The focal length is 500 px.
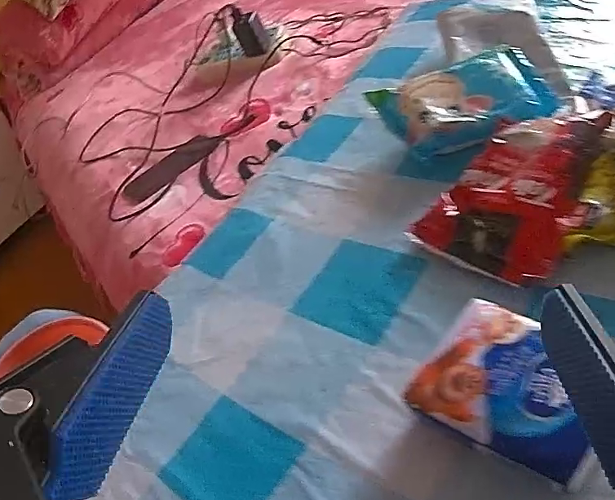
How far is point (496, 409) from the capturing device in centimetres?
15.9

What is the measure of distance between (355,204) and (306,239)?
37mm

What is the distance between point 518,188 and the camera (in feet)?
0.731

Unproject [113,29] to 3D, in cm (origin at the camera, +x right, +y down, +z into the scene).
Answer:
(-66.1, -69.4, 146.2)

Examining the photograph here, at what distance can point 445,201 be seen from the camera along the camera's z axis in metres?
0.254

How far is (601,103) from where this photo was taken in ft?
0.894

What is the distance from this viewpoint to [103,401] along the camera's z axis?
0.286ft

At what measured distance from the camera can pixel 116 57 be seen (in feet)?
4.133

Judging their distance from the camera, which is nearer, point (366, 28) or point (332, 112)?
point (332, 112)

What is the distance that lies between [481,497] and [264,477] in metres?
0.090

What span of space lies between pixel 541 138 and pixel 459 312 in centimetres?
9.7

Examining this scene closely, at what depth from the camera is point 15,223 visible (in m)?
1.684

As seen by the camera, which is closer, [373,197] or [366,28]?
[373,197]

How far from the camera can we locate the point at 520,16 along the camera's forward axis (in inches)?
12.83

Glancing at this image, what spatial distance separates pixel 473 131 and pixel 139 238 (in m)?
0.391

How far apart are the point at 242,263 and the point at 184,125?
0.500m

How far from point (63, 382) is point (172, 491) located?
0.157m

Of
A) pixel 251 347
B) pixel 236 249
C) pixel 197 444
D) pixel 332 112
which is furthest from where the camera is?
pixel 332 112

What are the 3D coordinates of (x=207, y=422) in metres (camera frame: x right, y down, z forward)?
(-0.049, 0.085, 0.233)

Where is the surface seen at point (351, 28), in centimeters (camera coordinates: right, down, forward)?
(6.8, -35.9, 76.3)

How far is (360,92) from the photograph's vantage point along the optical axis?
15.64 inches

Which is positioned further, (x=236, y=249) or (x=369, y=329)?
(x=236, y=249)

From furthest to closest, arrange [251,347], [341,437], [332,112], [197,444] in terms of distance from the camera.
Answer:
[332,112], [251,347], [197,444], [341,437]
